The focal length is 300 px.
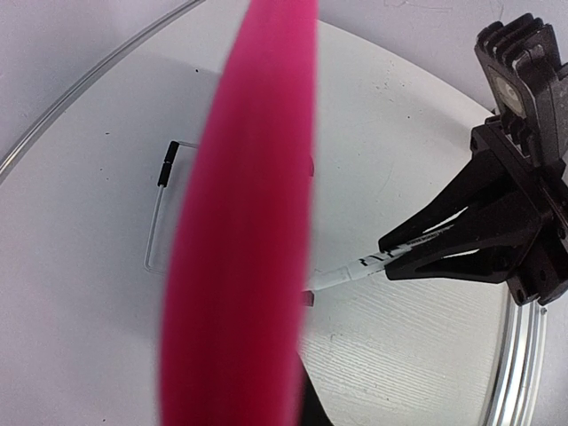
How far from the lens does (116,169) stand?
0.334 metres

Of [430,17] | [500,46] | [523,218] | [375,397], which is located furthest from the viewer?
[430,17]

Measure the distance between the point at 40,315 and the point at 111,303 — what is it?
9.1 cm

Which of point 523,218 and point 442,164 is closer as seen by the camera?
point 523,218

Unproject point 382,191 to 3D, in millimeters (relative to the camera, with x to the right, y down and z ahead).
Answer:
(140, -21, 379)

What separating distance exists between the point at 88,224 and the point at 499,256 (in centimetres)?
37.4

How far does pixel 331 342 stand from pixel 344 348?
16 mm

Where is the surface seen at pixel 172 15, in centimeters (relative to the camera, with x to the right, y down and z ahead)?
(-21.5, -39.9, 51.6)

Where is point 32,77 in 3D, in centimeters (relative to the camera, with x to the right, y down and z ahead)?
(-36.2, -19.3, 31.7)

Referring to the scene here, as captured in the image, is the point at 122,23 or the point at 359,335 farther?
the point at 122,23

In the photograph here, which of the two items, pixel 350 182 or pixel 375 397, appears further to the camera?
pixel 350 182

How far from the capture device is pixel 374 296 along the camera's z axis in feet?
1.025

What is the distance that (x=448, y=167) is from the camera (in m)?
0.425

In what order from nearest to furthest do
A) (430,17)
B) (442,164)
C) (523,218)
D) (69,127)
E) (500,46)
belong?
(500,46), (523,218), (69,127), (442,164), (430,17)

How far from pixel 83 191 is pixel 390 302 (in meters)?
0.381

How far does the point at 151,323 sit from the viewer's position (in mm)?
265

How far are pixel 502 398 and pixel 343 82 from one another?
0.538 meters

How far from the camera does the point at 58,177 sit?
31.5cm

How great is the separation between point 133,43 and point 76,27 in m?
0.123

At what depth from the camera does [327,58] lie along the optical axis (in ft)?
1.636

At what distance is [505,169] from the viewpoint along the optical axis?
0.399ft

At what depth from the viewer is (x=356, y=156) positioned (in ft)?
1.306

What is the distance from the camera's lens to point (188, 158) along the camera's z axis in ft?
1.168
